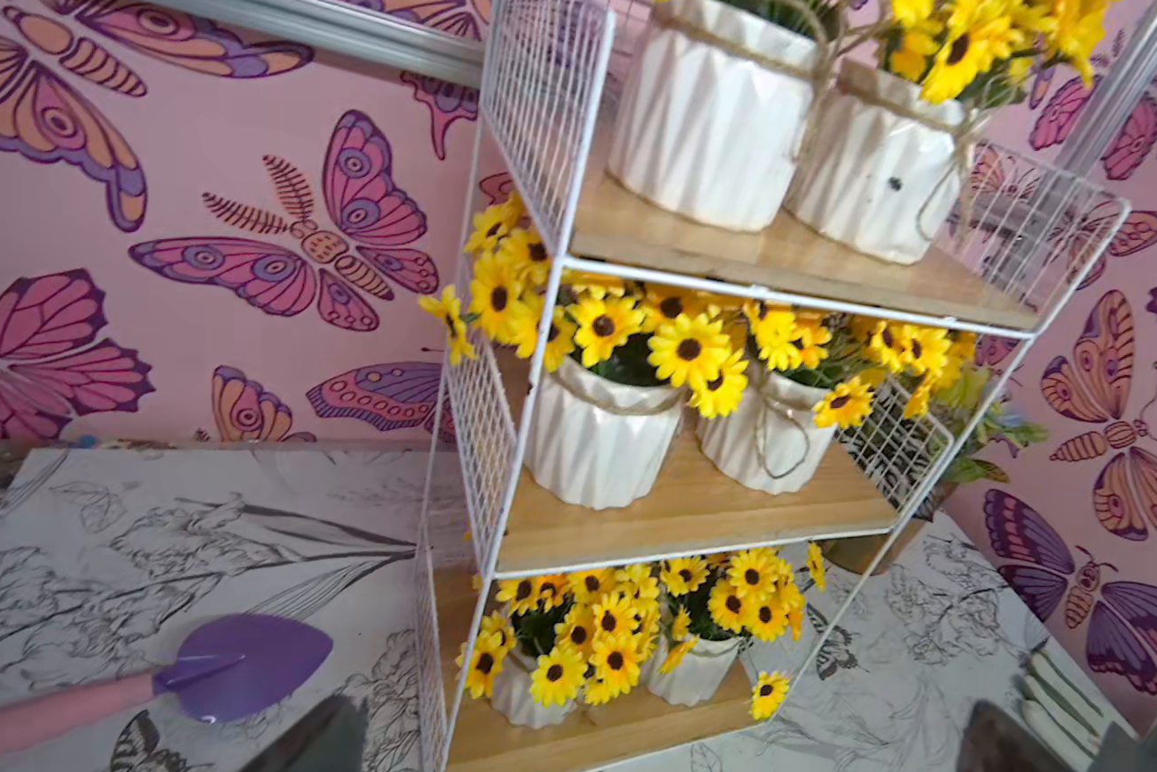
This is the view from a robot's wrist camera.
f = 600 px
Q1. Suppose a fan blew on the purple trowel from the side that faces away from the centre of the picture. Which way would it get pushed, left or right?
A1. right

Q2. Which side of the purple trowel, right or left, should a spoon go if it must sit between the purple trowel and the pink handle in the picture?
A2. left

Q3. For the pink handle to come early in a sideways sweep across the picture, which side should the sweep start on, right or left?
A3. left

